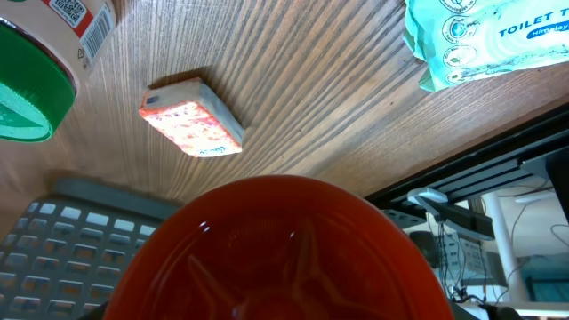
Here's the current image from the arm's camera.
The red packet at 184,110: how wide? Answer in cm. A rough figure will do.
8 cm
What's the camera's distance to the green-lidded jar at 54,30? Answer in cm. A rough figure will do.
13 cm
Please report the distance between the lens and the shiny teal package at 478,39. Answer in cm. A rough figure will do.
13 cm
